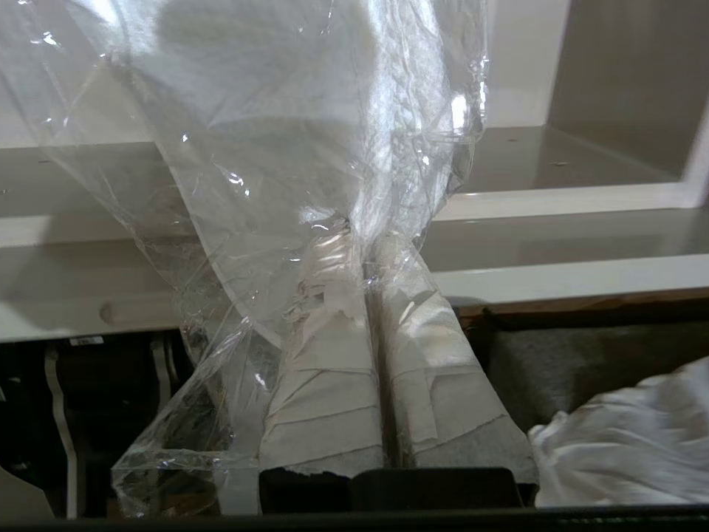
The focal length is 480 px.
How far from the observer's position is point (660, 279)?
0.769 feet

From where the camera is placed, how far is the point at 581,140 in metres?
0.35

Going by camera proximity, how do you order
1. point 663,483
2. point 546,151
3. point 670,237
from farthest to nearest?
point 663,483 → point 546,151 → point 670,237

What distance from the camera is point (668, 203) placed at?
0.28 metres

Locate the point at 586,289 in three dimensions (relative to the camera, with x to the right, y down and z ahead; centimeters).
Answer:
(10.9, 1.1, 23.1)

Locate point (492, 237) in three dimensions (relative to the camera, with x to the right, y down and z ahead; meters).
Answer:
(0.070, -0.015, 0.247)

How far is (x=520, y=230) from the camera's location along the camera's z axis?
25.5cm

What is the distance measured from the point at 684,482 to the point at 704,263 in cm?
46.8

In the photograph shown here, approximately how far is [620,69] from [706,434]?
1.752ft

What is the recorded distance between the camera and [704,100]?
262 mm

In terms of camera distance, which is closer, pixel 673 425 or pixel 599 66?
pixel 599 66

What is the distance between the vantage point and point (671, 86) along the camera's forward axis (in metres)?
0.28

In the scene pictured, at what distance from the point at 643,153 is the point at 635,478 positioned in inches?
17.87

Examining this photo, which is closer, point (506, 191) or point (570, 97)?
point (506, 191)

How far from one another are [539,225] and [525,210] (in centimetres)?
1.4

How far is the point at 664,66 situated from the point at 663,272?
5.15 inches

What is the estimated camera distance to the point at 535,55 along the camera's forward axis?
37.8 centimetres

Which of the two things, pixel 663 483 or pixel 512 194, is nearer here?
pixel 512 194

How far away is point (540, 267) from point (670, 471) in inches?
20.56

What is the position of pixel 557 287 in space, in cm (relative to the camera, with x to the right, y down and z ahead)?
(9.5, 1.0, 22.8)

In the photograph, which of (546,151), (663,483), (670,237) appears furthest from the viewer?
(663,483)

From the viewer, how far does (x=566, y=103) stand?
376mm

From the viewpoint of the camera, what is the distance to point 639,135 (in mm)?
306
